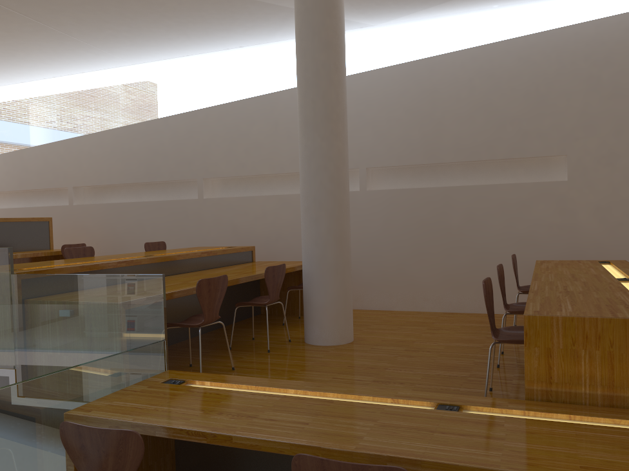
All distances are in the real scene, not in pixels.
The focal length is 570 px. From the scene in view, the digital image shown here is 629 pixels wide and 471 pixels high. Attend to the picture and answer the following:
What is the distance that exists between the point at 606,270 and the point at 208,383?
3.11 m

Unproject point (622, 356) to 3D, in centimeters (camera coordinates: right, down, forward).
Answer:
(129, 51, 239)

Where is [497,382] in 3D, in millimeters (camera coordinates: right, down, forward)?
(1148, 925, 3583)

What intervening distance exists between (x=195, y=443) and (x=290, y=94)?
15.5 feet

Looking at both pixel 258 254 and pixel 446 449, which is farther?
pixel 258 254

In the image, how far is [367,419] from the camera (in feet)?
7.67

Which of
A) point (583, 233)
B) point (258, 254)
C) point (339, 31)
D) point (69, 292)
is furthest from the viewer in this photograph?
point (258, 254)

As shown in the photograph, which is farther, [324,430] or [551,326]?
[551,326]

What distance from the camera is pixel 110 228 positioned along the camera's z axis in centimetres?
799

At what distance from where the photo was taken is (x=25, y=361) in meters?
3.56

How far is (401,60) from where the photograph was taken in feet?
21.3

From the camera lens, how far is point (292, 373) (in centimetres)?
394

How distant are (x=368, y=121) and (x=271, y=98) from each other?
1.29 m

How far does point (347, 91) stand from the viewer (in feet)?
21.7

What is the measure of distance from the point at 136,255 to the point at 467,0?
13.5ft

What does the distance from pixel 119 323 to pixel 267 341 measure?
1896 millimetres

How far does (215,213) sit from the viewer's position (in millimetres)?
7343

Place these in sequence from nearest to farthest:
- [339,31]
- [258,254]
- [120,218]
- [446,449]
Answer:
[446,449], [339,31], [258,254], [120,218]

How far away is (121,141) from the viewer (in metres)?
7.86

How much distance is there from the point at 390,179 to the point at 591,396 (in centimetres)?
447

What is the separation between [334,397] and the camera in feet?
8.86

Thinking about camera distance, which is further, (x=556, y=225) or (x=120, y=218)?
(x=120, y=218)

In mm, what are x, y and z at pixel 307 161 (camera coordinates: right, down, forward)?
(-57, -618, 4792)
